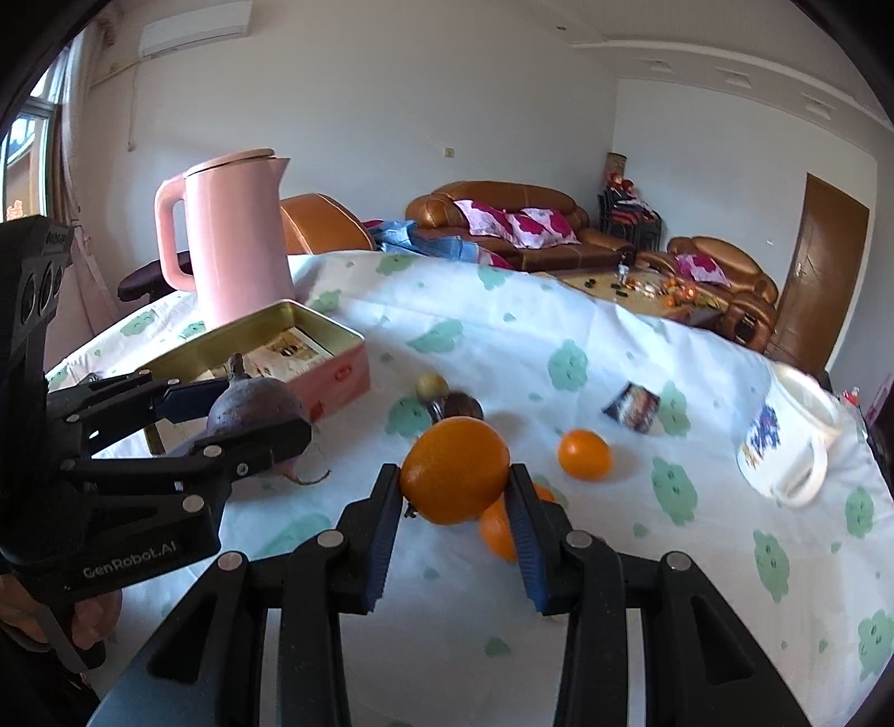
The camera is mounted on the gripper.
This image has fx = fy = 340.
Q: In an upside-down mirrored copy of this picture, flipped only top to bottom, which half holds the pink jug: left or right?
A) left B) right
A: A) left
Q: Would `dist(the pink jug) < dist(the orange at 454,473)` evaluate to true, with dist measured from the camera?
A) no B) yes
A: A) no
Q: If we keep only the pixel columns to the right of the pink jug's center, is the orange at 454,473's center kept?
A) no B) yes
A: B) yes
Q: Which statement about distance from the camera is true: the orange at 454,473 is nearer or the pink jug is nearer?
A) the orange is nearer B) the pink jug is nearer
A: A) the orange is nearer
